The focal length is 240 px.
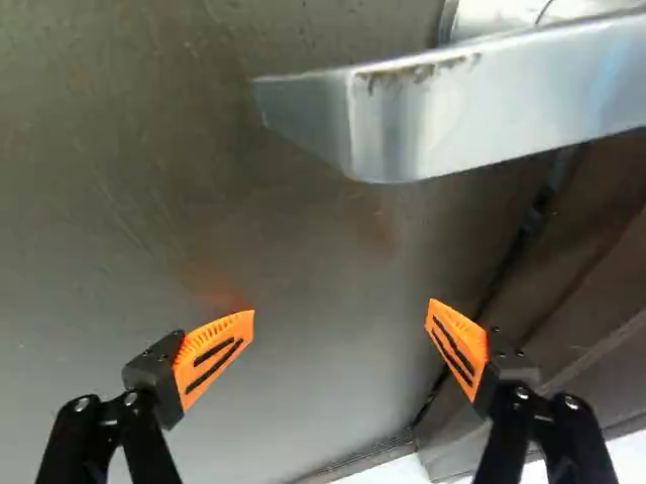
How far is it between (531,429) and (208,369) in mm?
158

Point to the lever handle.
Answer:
[455,110]

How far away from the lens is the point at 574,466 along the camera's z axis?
78mm

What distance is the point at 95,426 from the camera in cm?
9.1

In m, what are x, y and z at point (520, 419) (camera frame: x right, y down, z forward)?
(0.074, 0.066, 0.093)

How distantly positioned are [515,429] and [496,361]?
0.104 feet

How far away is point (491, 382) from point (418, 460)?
1022 mm

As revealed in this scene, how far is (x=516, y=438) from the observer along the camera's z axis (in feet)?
0.283

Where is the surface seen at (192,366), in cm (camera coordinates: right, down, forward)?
(-7.1, 5.9, 12.3)

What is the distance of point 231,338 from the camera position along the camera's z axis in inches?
6.49

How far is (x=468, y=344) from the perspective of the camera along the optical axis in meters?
0.129

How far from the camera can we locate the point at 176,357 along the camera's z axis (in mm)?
119

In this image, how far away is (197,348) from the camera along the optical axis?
130 mm

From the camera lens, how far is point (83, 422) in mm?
89

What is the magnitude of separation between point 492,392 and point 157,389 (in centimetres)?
15.0
